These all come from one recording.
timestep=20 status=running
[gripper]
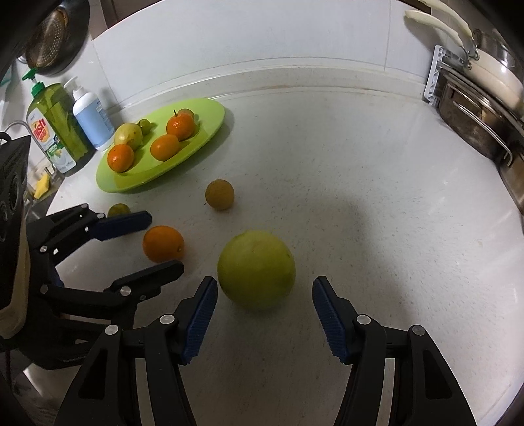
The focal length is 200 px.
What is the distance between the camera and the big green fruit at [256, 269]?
Looks like 104 mm.
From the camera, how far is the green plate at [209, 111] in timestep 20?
Estimated at 261 mm.
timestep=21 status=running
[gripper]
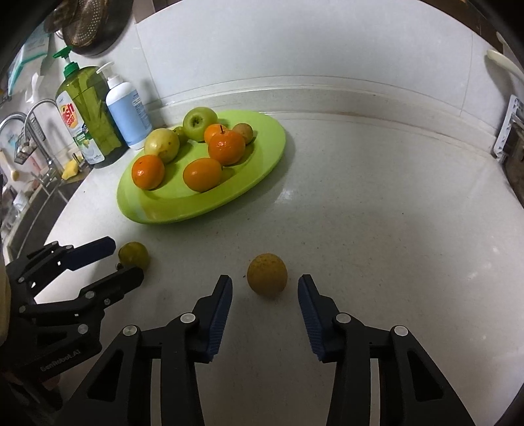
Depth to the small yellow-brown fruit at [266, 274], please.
Maybe 116 mm.
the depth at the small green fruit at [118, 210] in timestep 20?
Roughly 169 mm from the viewpoint.
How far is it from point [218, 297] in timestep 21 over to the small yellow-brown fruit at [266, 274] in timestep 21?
That's roughly 35 mm.
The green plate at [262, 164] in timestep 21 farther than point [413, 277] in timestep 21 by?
The green plate at [262, 164] in timestep 21 is farther by 67 mm.
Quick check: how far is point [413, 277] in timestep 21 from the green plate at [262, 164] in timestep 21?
Somewhere around 164 mm.
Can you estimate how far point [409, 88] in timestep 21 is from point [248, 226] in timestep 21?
I get 342 mm.
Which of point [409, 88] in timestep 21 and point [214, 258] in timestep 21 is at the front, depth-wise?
Point [214, 258] in timestep 21, I think.
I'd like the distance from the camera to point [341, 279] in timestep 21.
That's 129 mm.
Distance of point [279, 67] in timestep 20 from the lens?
Its depth is about 292 mm.
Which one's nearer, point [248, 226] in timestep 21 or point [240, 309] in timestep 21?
Point [240, 309] in timestep 21, I think.
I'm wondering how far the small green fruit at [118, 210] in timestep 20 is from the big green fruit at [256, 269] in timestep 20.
Looks like 164 mm.
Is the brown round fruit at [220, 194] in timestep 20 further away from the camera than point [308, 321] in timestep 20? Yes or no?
yes
